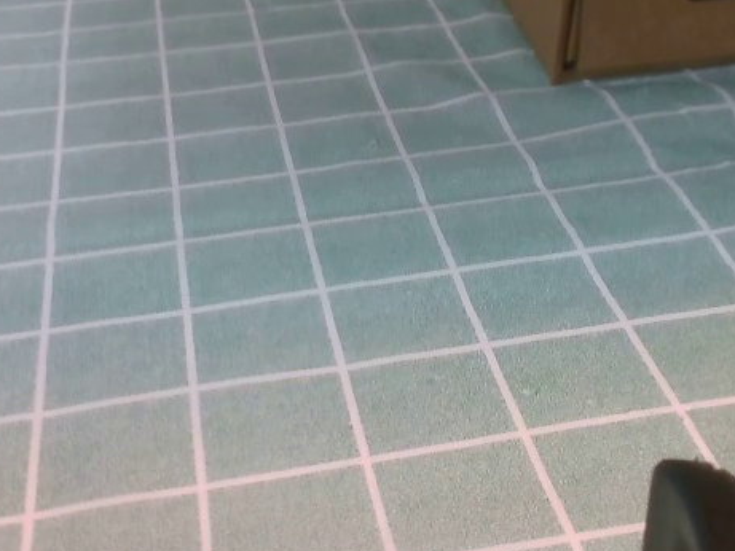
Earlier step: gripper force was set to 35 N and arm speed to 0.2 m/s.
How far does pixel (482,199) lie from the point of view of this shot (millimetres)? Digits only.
377
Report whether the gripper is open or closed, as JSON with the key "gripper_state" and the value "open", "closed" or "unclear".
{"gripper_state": "unclear"}
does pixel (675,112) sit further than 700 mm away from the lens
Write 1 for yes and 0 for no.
0
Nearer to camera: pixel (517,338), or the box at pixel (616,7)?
pixel (517,338)
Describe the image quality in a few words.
Soft and slightly blurry.
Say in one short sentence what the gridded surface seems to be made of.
It seems to be made of fabric, like a tablecloth.
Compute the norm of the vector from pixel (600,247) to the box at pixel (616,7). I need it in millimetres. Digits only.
127
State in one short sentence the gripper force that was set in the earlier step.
The gripper force was set to 35 N.
